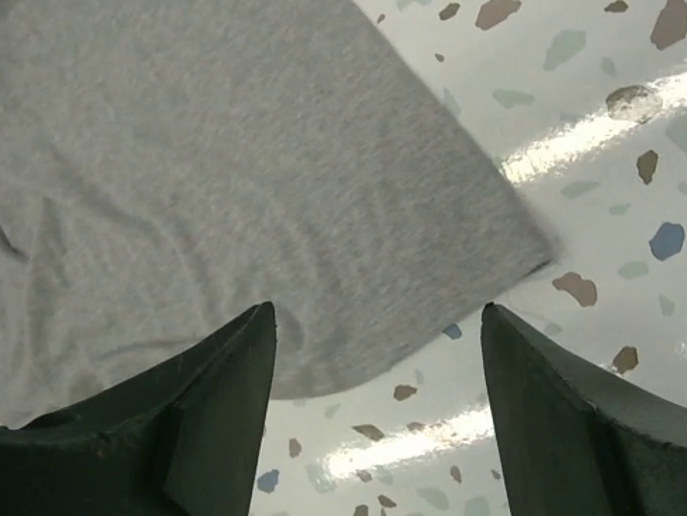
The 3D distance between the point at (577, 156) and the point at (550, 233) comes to 3 cm.
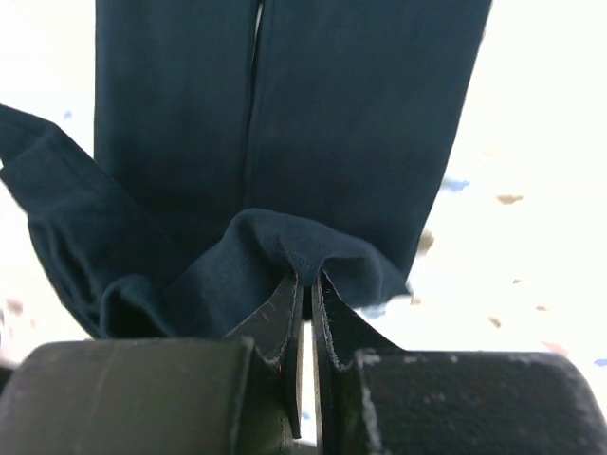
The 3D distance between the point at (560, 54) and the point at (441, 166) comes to 8 cm.
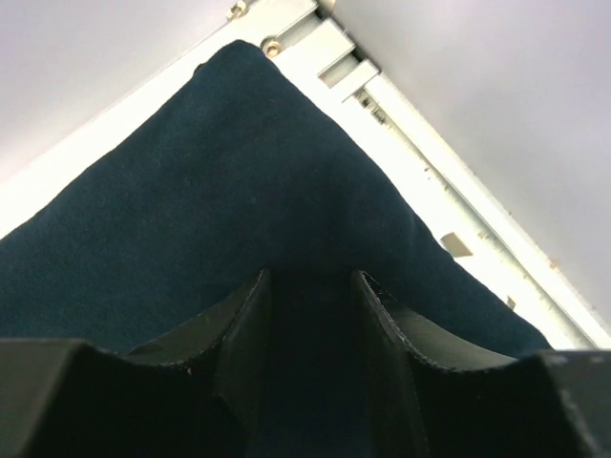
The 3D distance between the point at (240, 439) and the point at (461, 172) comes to 16 cm.
